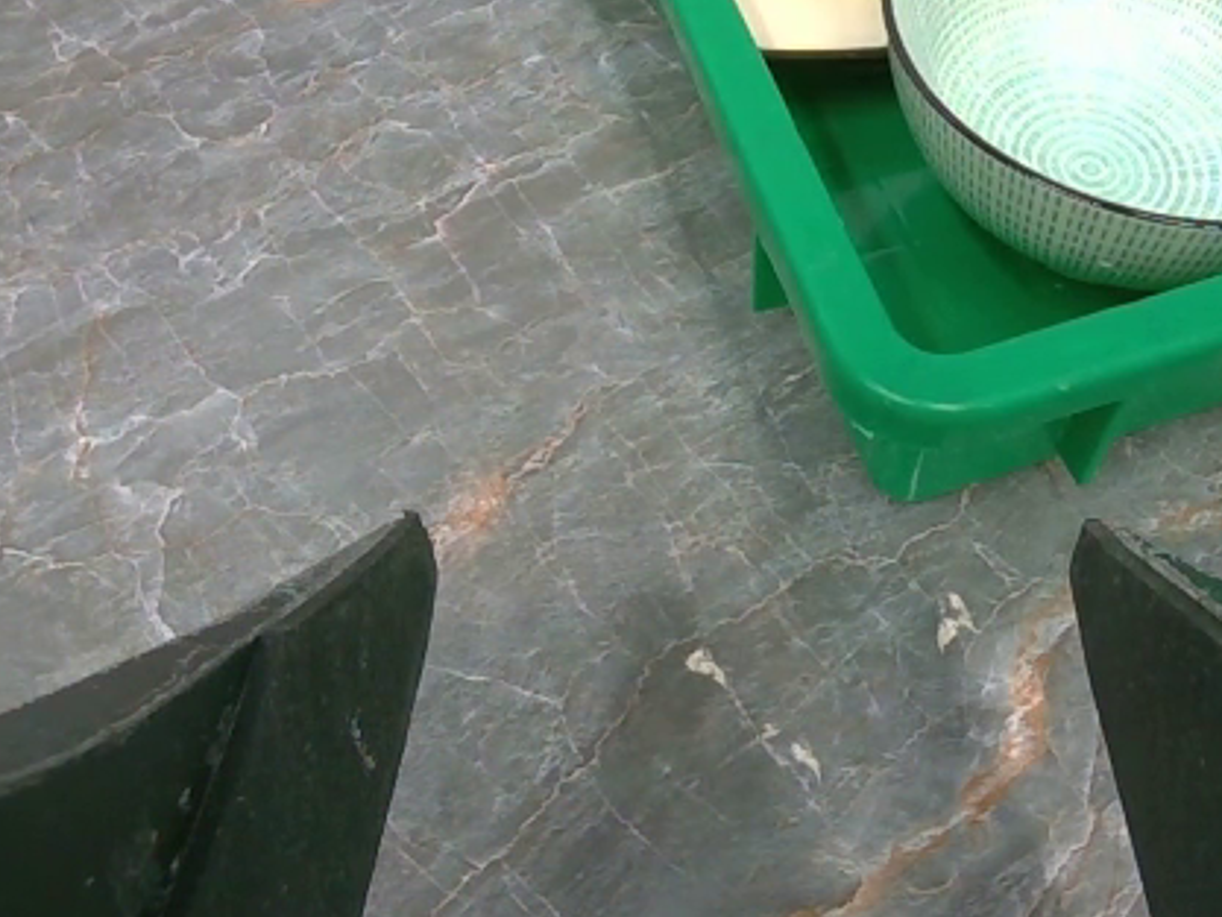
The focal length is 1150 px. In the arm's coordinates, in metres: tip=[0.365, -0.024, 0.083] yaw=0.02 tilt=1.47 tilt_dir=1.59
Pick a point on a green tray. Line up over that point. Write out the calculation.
Green tray: pixel (971, 367)
Spot straight below the gripper: (754, 728)
Error right in the picture ≈ 0.034 m
Error up in the picture ≈ 0.034 m
Picture right, in the arm's axes = (cos(yaw), sin(yaw)) = (cos(0.02), sin(0.02)) = (1.000, 0.020)
Picture up, in the arm's axes = (-sin(yaw), cos(yaw)) = (-0.020, 1.000)
Move = error right × picture right + error up × picture up = 0.034 × (1.000, 0.020) + 0.034 × (-0.020, 1.000) = (0.033, 0.035) m
Goal = tip + move = (0.365, -0.024) + (0.033, 0.035) = (0.398, 0.011) m
Length of the move = √(0.033² + 0.035²) = 0.048 m
Lined up before moving (within 0.02 m)? 0.048 ≥ 0.02, so no
